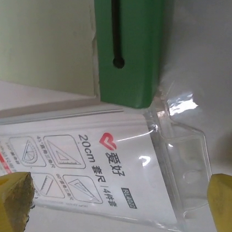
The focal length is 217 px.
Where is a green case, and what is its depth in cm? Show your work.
Location: (132, 34)
Edge pixels: (97, 41), (161, 41)
Apparent span = 161 - 97 = 64 px
True span ≈ 2.2 cm
Depth = focal length * true span / apparent span = 217 * 2.2 / 64 = 7.5 cm
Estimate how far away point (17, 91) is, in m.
0.127
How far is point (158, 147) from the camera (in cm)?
10.4
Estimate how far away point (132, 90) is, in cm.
7.9
